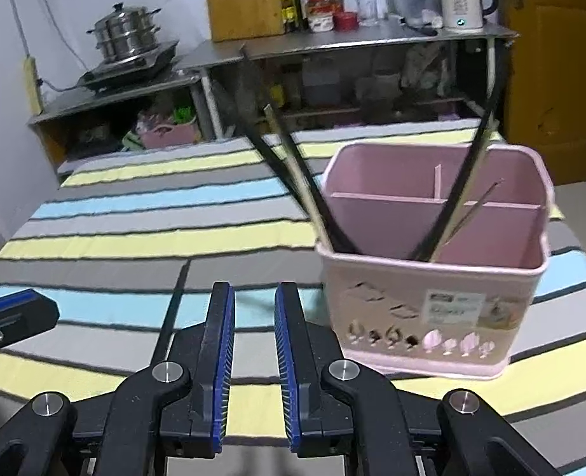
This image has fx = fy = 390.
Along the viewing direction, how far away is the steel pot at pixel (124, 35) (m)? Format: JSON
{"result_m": 1.204}

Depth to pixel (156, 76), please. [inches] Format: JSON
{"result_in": 48.7}

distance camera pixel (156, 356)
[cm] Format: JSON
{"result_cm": 32.1}

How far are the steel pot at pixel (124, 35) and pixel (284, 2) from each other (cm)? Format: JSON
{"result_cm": 65.2}

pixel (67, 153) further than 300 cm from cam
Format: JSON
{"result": false}

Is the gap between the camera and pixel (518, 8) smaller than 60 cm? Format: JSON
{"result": false}

